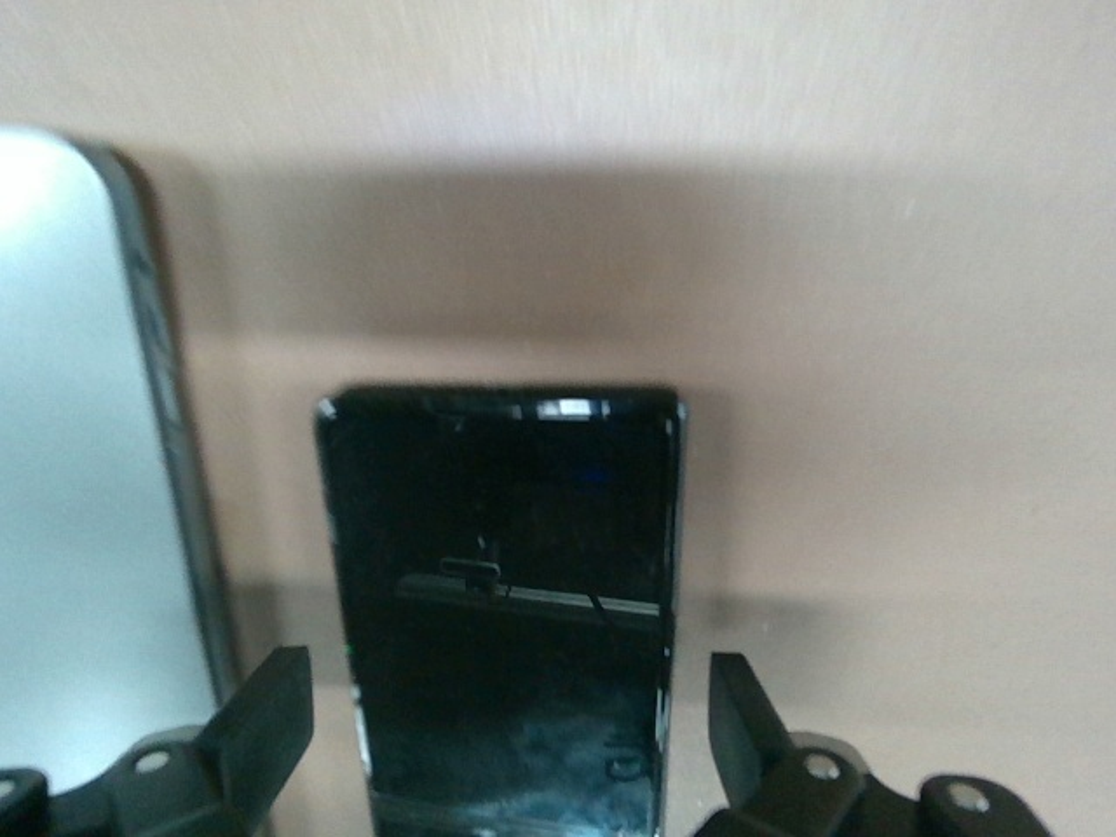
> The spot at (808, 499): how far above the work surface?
Relative to the work surface, the height of the spot at (808, 499) is 0.0 centimeters.
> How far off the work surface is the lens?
The camera is 12.6 centimeters above the work surface.
